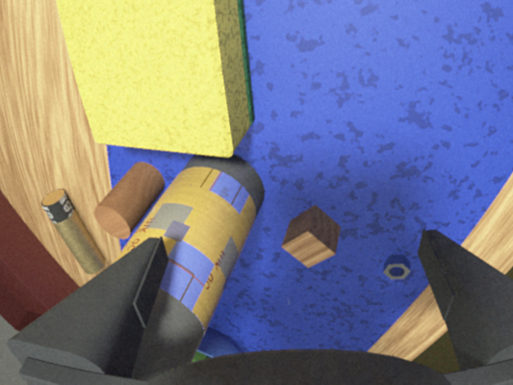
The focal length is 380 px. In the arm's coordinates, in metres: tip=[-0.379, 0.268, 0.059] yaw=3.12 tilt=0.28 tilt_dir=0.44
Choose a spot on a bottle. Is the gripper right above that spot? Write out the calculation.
Bottle: pixel (197, 254)
Spot straight below the gripper: (324, 145)
Error right in the picture ≈ -0.037 m
Error up in the picture ≈ -0.015 m
Picture right, in the arm's axes = (cos(yaw), sin(yaw)) = (cos(3.12), sin(3.12)) = (-1.000, 0.022)
Picture up, in the arm's axes = (-sin(yaw), cos(yaw)) = (-0.022, -1.000)
Move = error right × picture right + error up × picture up = -0.037 × (-1.000, 0.022) + (-0.015) × (-0.022, -1.000) = (0.037, 0.014) m
New position = tip + move = (-0.379, 0.268) + (0.037, 0.014) = (-0.342, 0.282) m
Length of the move = √(0.037² + 0.014²) = 0.040 m
Lined up (within 0.02 m)? 0.040 ≥ 0.02, so no
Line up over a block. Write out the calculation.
Block: pixel (312, 237)
Spot straight below the gripper: (324, 145)
Error right in the picture ≈ -0.001 m
Error up in the picture ≈ -0.038 m
Picture right, in the arm's axes = (cos(yaw), sin(yaw)) = (cos(3.12), sin(3.12)) = (-1.000, 0.022)
Picture up, in the arm's axes = (-sin(yaw), cos(yaw)) = (-0.022, -1.000)
Move = error right × picture right + error up × picture up = -0.001 × (-1.000, 0.022) + (-0.038) × (-0.022, -1.000) = (0.002, 0.038) m
New position = tip + move = (-0.379, 0.268) + (0.002, 0.038) = (-0.377, 0.306) m
Length of the move = √(0.002² + 0.038²) = 0.038 m
Lined up before moving (within 0.02 m)? 0.038 ≥ 0.02, so no
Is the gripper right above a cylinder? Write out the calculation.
Cylinder: pixel (130, 200)
Spot straight below the gripper: (324, 145)
Error right in the picture ≈ -0.091 m
Error up in the picture ≈ -0.026 m
Picture right, in the arm's axes = (cos(yaw), sin(yaw)) = (cos(3.12), sin(3.12)) = (-1.000, 0.022)
Picture up, in the arm's axes = (-sin(yaw), cos(yaw)) = (-0.022, -1.000)
Move = error right × picture right + error up × picture up = -0.091 × (-1.000, 0.022) + (-0.026) × (-0.022, -1.000) = (0.092, 0.024) m
New position = tip + move = (-0.379, 0.268) + (0.092, 0.024) = (-0.287, 0.292) m
Length of the move = √(0.092² + 0.024²) = 0.095 m
Lined up (within 0.02 m)? 0.095 ≥ 0.02, so no
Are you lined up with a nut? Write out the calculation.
Nut: pixel (397, 270)
Spot straight below the gripper: (324, 145)
Error right in the picture ≈ 0.044 m
Error up in the picture ≈ -0.074 m
Picture right, in the arm's axes = (cos(yaw), sin(yaw)) = (cos(3.12), sin(3.12)) = (-1.000, 0.022)
Picture up, in the arm's axes = (-sin(yaw), cos(yaw)) = (-0.022, -1.000)
Move = error right × picture right + error up × picture up = 0.044 × (-1.000, 0.022) + (-0.074) × (-0.022, -1.000) = (-0.042, 0.075) m
New position = tip + move = (-0.379, 0.268) + (-0.042, 0.075) = (-0.421, 0.343) m
Length of the move = √((-0.042)² + 0.075²) = 0.086 m
Lined up (within 0.02 m)? 0.086 ≥ 0.02, so no
